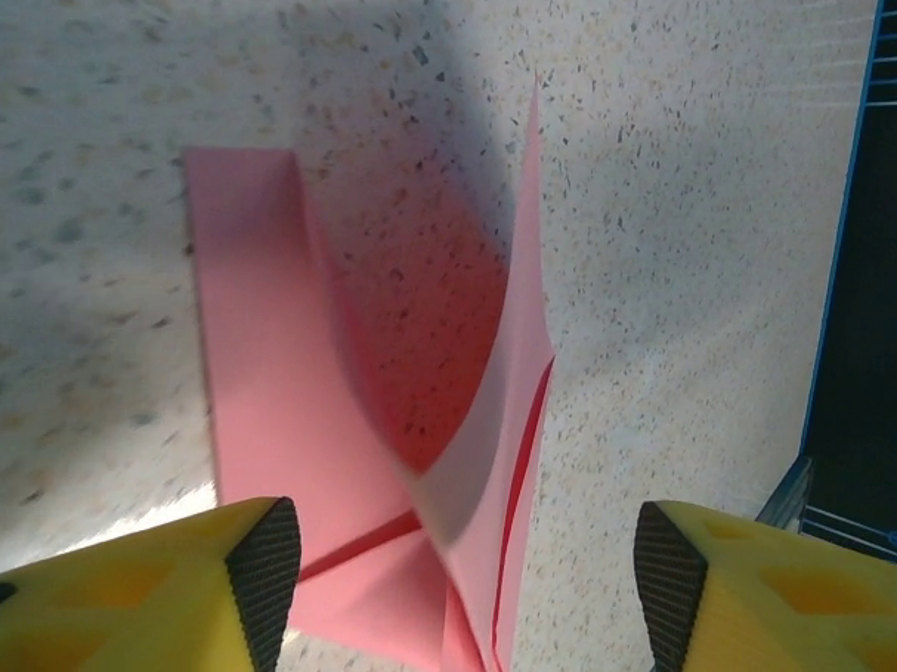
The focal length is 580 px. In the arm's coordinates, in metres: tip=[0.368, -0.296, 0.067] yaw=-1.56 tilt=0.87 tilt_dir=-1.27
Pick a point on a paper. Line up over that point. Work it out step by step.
Paper: at (297, 408)
Going straight down, the gripper lands at: (286, 430)
Error right in the picture ~ 0.003 m
Error up in the picture ~ 0.005 m
Picture right, in the arm's axes = (cos(yaw), sin(yaw)) = (cos(-1.56), sin(-1.56)) = (0.011, -1.000)
Picture up, in the arm's axes = (-sin(yaw), cos(yaw)) = (1.000, 0.011)
Move = error right * picture right + error up * picture up = 0.003 * (0.011, -1.000) + 0.005 * (1.000, 0.011) = (0.005, -0.003) m
Goal = tip + move = (0.368, -0.296) + (0.005, -0.003) = (0.373, -0.299) m
Distance to move = sqrt(0.005**2 + (-0.003)**2) = 0.006 m
Already lined up (within 0.02 m)? 0.006 < 0.02, so yes
